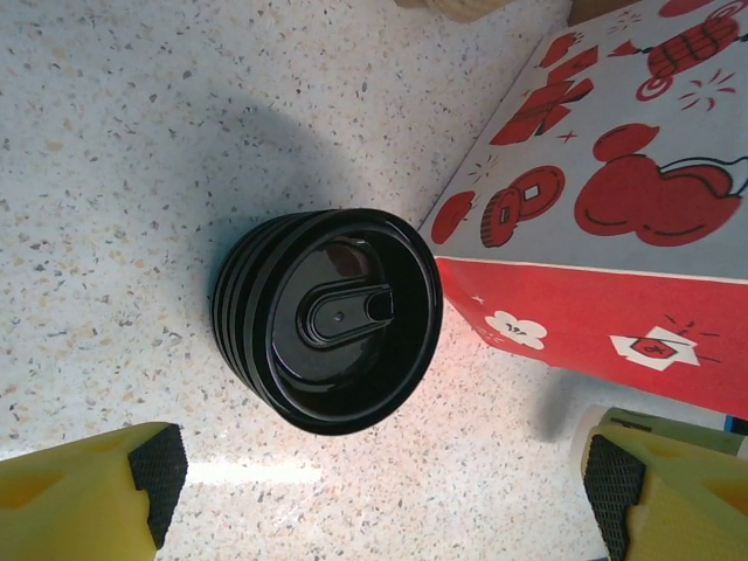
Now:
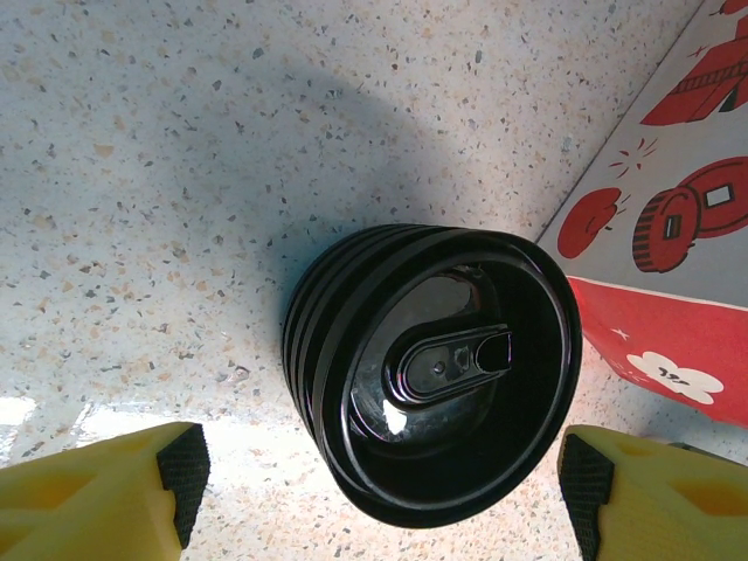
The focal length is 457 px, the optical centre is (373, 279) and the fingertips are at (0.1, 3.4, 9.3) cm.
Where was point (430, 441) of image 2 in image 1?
[337, 378]
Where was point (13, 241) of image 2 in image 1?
out of view
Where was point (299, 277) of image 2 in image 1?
[223, 257]
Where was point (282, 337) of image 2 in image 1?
[210, 307]
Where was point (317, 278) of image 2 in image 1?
[237, 256]
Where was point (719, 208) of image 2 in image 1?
[531, 200]
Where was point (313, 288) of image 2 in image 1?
[235, 264]
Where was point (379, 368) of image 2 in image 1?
[293, 318]
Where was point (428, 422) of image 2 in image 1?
[334, 362]
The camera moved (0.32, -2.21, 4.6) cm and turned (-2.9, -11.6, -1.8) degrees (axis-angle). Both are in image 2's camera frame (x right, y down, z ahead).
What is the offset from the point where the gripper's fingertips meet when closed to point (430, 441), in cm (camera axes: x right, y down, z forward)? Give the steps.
Same point in image 1: (337, 378)
Lens distortion: small
Without the rotation = (337, 378) rotated by (2.9, 11.6, 1.8) degrees = (427, 355)
Parallax in y = 355 - 441 = -86 px
Pixels from centre = 355 - 279 = 76 px
Depth = (focal length · move down - pixels from centre · move ahead) / parallax = (457 · (-2.21) - 76 · 4.6) / (-86) = (-1009.97 - 349.6) / (-86) = -1359.57 / (-86) = 15.8 cm
Right of the camera = (x - centre x) · depth / focal length = (430 - 373) · 15.8 / 457 = 2.0 cm
Down from the camera = (y - centre y) · depth / focal length = (441 - 279) · 15.8 / 457 = 5.6 cm
Offset = (right, down, depth) - fingertips = (2.0, 5.6, 15.8) - (0.1, 3.4, 9.3) = (1.9, 2.2, 6.5) cm
Between the fingers? no
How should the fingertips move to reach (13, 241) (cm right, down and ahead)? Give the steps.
Same point in image 1: out of view, so can't triangulate
Depth by eye ≈ 14.0 cm
Right of the camera ≈ -11.2 cm
Down from the camera ≈ -1.2 cm
Offset = (right, down, depth) - fingertips = (-11.2, -1.2, 14.0) - (0.1, 3.4, 9.3) = (-11.3, -4.6, 4.7) cm
Between the fingers? no
